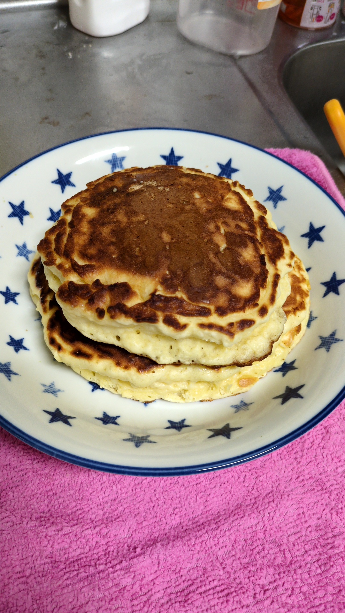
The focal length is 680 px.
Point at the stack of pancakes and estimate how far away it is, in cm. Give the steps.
Pixel: (169, 286)
Edge pixels: (34, 261), (309, 311)
Span in the image = √((309 - 34)² + (311 - 261)²) = 280 px
Real span ≈ 14.4 cm
Distance from the camera = focal length · real span / span in the image = 680 · 14.4 / 280 = 35.0 cm
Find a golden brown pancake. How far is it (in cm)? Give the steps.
Pixel: (149, 371)
Edge pixels: (50, 349), (286, 354)
Span in the image = √((286 - 50)² + (354 - 349)²) = 236 px
Real span ≈ 12.4 cm
Distance from the camera = focal length · real span / span in the image = 680 · 12.4 / 236 = 35.7 cm
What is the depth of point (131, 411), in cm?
35.7
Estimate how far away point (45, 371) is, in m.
0.366
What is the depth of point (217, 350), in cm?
33.6
